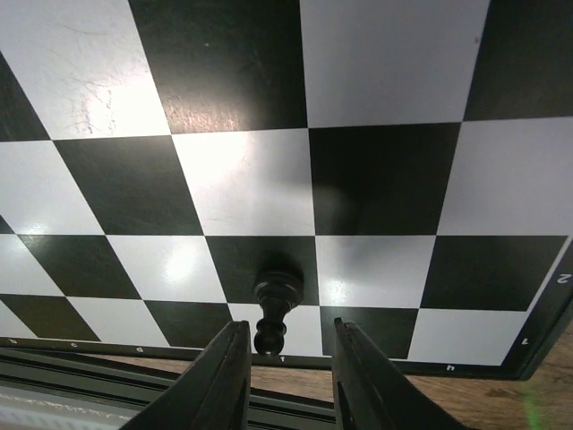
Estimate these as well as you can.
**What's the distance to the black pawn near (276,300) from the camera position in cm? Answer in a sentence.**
The image puts the black pawn near (276,300) at a depth of 10.1 cm.

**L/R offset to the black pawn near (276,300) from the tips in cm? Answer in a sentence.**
Lining my fingers up with the black pawn near (276,300) takes a sideways move of 0.4 cm to the left.

